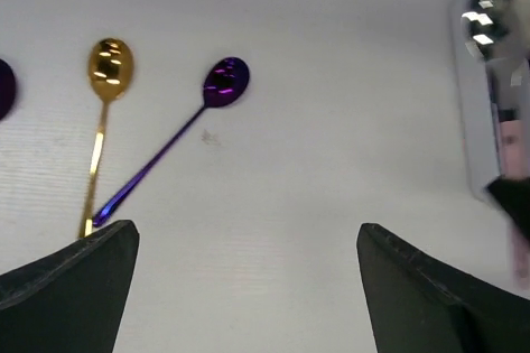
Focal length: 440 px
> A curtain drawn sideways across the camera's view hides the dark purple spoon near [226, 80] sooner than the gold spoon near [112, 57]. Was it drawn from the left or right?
Right
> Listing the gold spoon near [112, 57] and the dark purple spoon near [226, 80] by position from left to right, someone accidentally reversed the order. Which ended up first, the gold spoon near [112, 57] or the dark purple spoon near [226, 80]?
The dark purple spoon
